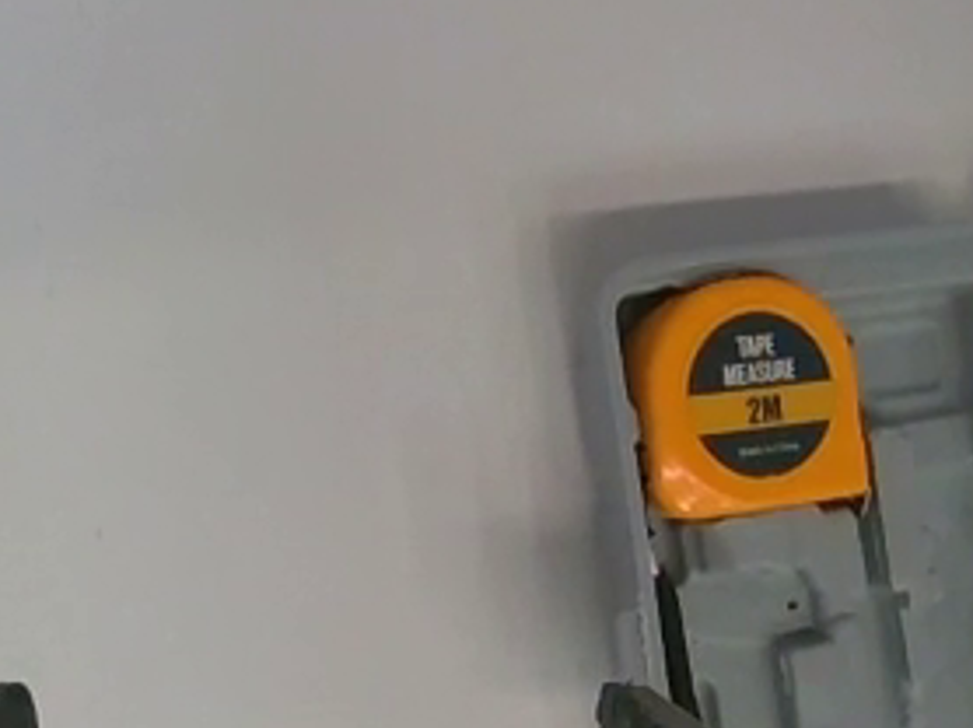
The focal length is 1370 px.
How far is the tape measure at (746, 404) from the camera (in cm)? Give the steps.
Physical size ≈ 5.7 cm
Opposite edges: (730, 279), (760, 508)
Size in the image = √((760 - 730)² + (508 - 279)²) = 231 px
Distance from the camera = focal length × physical size / size in the image = 1370 × 5.7 / 231 = 33.8 cm
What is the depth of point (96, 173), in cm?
32.0
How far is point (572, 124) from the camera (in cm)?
35.1
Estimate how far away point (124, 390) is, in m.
0.32
